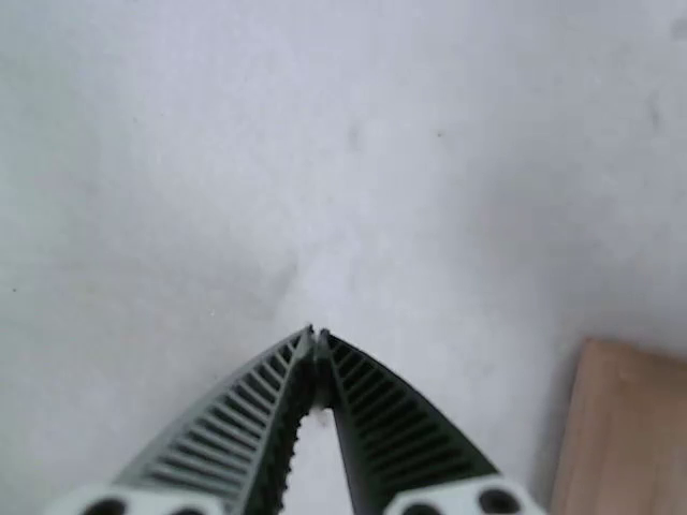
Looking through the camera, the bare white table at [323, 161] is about 14.8 centimeters away.
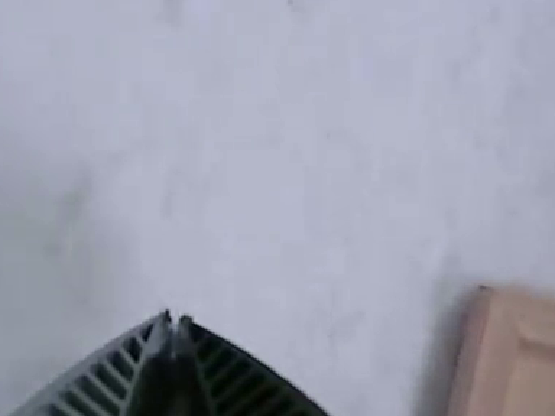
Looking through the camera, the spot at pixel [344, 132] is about 14.9 centimeters away.
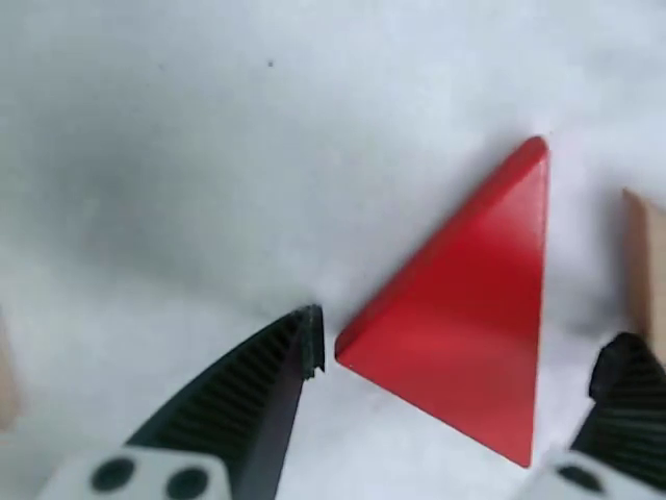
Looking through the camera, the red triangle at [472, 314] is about 11.7 centimeters away.
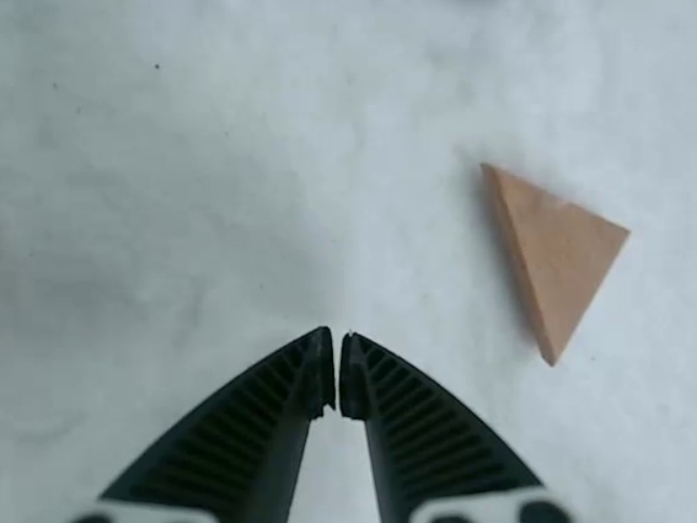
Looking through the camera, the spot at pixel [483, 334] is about 14.9 centimeters away.
